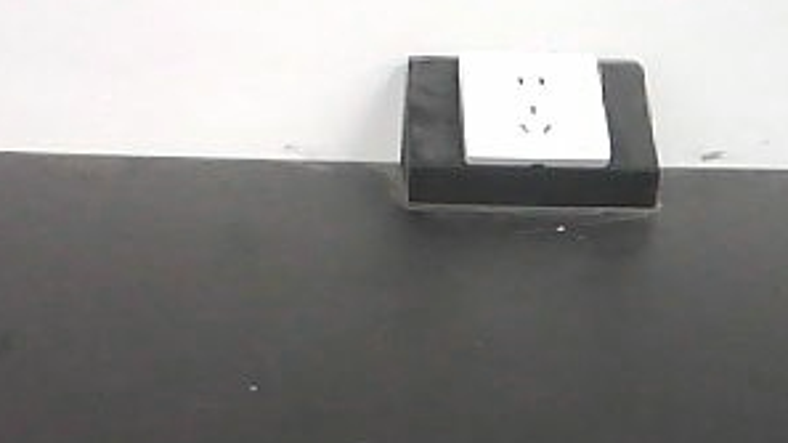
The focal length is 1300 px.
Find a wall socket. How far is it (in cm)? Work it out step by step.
Position in the image: (534, 107)
Edge pixels: (462, 108), (603, 108)
Span in pixels = 603 - 462 = 141 px
Real span ~ 8.5 cm
Depth = focal length * real span / span in pixels = 1300 * 8.5 / 141 = 78.4 cm
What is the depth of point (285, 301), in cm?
62.3
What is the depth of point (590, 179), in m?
0.761
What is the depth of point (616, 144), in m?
0.773
